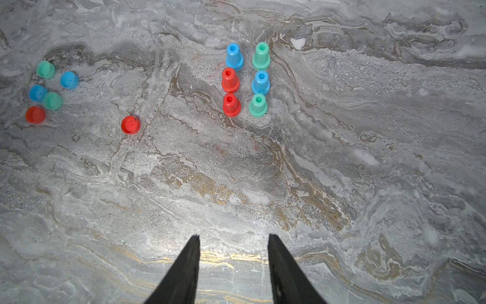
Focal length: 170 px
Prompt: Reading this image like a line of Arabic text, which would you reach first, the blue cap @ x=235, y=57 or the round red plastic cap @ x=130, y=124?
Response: The blue cap

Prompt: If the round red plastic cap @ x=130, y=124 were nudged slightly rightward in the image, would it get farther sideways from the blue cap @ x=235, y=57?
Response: No

